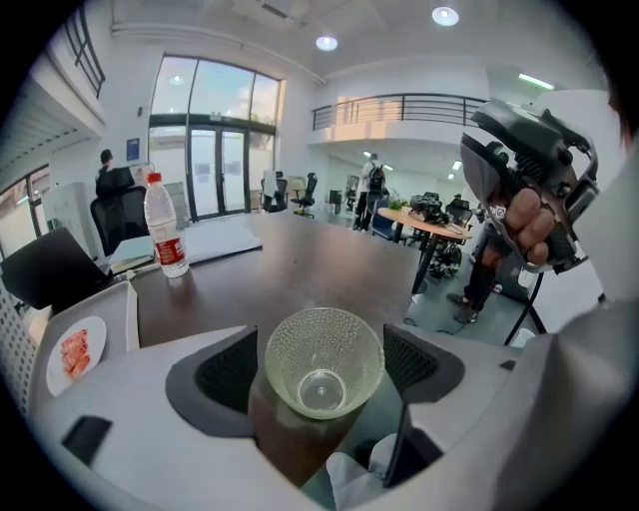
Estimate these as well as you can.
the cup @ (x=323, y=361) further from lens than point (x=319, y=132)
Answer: No.
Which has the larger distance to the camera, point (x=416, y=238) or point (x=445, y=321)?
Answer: point (x=416, y=238)
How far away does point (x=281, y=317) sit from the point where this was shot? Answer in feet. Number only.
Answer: 0.7
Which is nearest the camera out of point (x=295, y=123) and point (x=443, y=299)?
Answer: point (x=443, y=299)
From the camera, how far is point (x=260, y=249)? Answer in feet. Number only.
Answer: 1.4
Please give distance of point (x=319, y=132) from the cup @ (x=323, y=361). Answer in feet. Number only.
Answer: 18.1
